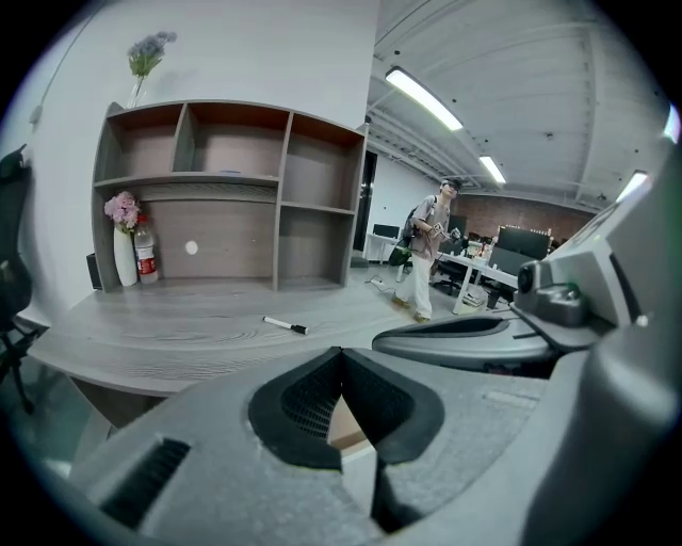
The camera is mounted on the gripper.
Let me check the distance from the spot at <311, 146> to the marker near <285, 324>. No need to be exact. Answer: approximately 60 cm
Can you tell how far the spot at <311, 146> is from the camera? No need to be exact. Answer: approximately 50 cm
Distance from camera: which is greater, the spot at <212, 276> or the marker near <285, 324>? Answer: the spot at <212, 276>
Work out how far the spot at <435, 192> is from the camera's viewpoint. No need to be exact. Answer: approximately 412 cm
